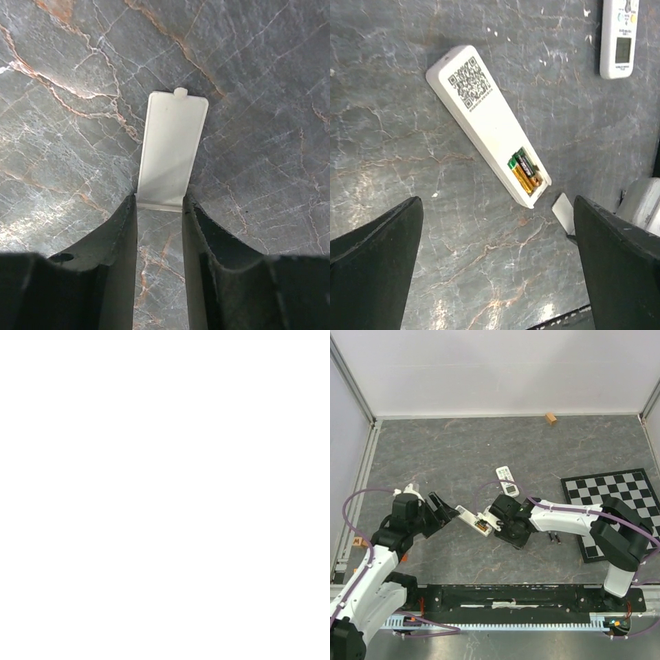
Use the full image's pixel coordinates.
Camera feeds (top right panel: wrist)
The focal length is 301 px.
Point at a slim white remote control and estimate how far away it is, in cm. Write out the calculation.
Position in the image: (487, 124)
Endpoints: (472, 143), (513, 114)
Span in pixels = sqrt((513 - 472)^2 + (143 - 114)^2) = 50 px
Physical span ≈ 3.8 cm
Distance = focal length * physical span / span in pixels = 301 * 3.8 / 50 = 22.9 cm
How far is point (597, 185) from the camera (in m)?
0.38
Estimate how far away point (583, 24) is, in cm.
29.3
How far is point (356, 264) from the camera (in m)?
0.08
